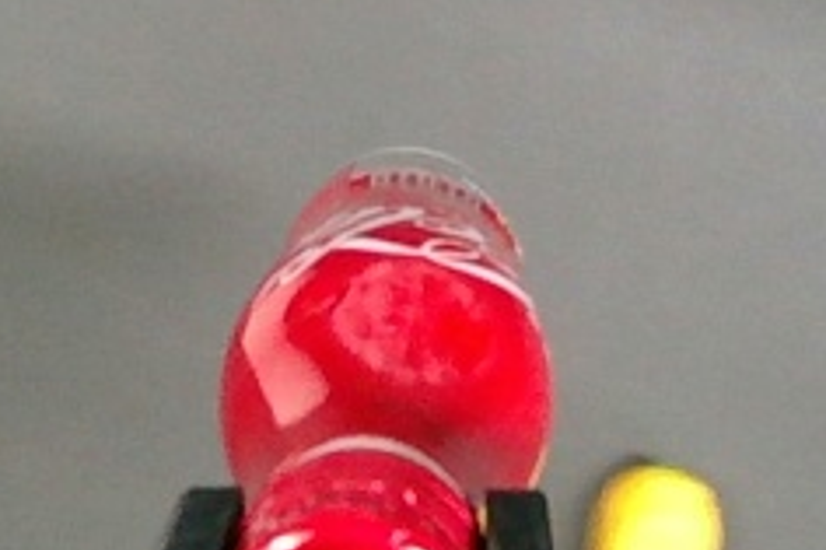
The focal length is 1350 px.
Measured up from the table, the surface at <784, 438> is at 0.0 in.
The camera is 24.3 in above the table.
